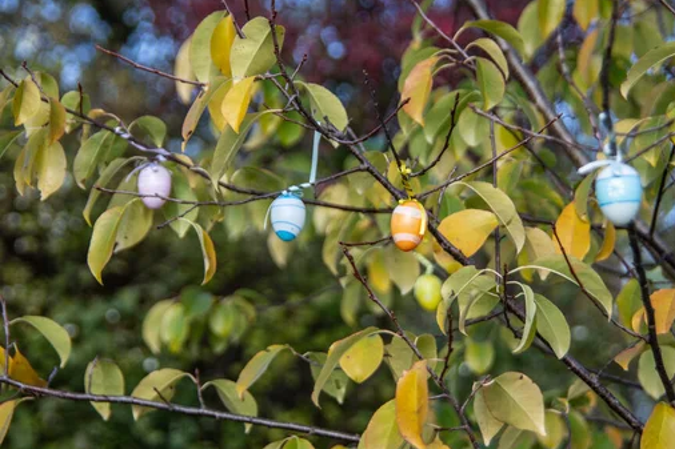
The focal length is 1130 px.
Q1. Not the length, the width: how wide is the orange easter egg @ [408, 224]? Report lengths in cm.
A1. roughly 3.5 cm

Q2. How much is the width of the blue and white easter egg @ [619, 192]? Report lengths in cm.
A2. Just about 4.1 cm.

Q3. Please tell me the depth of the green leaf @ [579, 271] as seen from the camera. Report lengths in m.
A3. The green leaf @ [579, 271] sits about 1.106 m away.

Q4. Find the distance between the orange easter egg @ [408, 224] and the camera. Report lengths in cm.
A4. Maybe 115.5 cm.

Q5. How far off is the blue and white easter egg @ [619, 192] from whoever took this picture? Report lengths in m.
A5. 1.057 m or so.

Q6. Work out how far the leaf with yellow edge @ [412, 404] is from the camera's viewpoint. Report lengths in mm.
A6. 999 mm.

